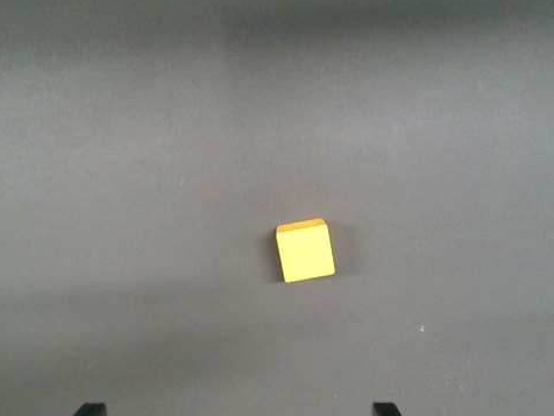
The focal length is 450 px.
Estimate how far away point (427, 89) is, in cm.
45.2
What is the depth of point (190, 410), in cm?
53.4
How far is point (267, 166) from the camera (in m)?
0.473
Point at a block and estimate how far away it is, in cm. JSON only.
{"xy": [305, 251], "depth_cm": 43.9}
